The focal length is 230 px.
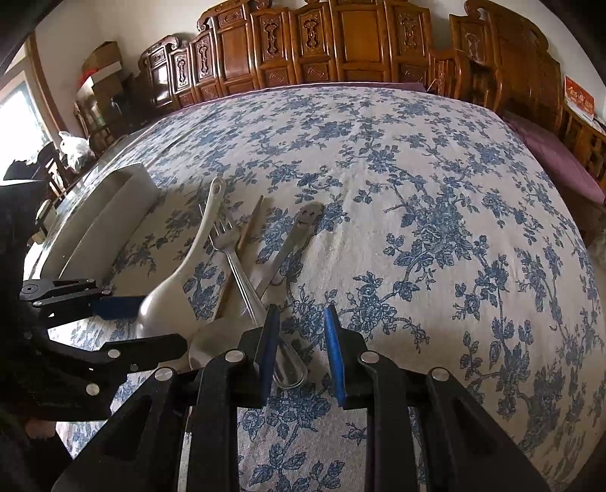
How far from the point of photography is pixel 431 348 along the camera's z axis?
0.116 meters

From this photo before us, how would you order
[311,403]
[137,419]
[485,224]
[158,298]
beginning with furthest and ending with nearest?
[485,224] > [158,298] > [311,403] > [137,419]

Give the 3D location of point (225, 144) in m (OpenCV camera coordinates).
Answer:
(-0.120, -0.176, 0.326)

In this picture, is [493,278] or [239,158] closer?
[493,278]

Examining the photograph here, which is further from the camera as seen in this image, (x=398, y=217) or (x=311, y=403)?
(x=398, y=217)

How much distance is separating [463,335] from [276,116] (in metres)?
0.418

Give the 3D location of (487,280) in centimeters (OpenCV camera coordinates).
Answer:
(13.7, 1.8, 13.1)

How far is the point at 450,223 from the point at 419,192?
4.5 cm

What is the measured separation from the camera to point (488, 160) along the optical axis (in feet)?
0.703

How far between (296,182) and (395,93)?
393 millimetres

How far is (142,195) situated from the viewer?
0.241 meters

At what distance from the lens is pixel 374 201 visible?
0.638 feet

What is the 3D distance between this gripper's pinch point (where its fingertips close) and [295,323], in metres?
0.015

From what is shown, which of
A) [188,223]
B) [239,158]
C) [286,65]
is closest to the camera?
[188,223]

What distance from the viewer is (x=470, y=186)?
188mm

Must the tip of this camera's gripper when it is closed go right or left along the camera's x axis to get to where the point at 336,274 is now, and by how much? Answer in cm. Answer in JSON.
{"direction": "right", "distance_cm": 2.2}

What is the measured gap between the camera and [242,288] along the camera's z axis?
157 mm

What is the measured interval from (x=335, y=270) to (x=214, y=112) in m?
0.564

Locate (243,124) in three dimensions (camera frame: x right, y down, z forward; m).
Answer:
(-0.107, -0.241, 0.371)

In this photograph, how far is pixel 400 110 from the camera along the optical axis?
0.324m

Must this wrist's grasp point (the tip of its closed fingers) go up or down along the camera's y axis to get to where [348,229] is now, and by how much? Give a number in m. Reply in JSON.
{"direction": "up", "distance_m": 0.057}

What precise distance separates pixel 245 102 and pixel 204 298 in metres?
0.535

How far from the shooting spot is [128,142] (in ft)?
1.982

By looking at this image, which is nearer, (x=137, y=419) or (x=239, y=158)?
(x=137, y=419)

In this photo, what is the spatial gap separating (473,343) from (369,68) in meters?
1.197

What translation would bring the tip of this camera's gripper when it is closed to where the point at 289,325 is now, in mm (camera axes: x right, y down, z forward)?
(-9, 7, 13)

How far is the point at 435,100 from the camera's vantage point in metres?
0.362
